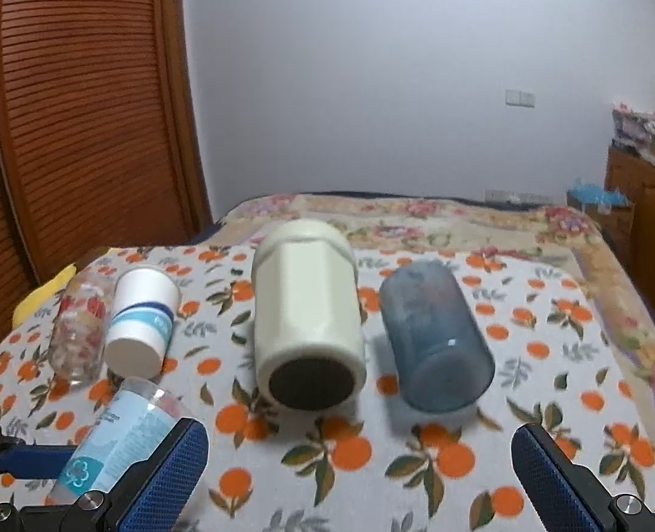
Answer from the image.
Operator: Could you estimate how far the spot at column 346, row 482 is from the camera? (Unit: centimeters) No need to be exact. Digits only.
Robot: 19
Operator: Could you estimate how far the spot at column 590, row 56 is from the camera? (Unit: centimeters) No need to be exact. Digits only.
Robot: 149
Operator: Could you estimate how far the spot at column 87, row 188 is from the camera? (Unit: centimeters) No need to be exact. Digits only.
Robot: 91
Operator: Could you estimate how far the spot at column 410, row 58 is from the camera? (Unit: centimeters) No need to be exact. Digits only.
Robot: 183
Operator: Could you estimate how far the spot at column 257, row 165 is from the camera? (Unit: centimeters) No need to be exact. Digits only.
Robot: 236
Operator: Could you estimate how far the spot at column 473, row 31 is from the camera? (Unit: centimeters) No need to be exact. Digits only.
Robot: 165
